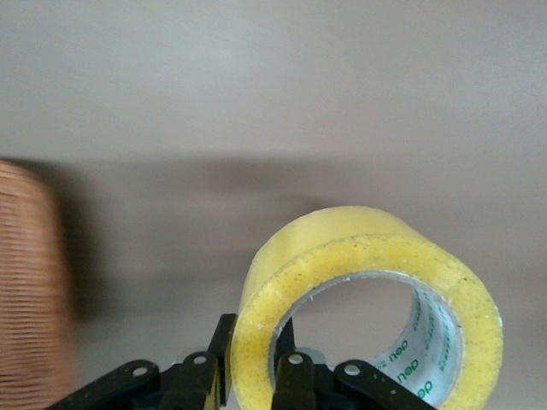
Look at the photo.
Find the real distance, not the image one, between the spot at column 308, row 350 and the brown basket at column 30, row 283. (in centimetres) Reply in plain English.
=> My estimate is 24.6 centimeters.
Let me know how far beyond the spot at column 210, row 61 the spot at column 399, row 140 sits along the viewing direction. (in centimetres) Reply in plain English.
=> I'd say 4.0 centimeters.
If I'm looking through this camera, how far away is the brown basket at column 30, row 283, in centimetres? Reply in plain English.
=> Around 24.3 centimeters.
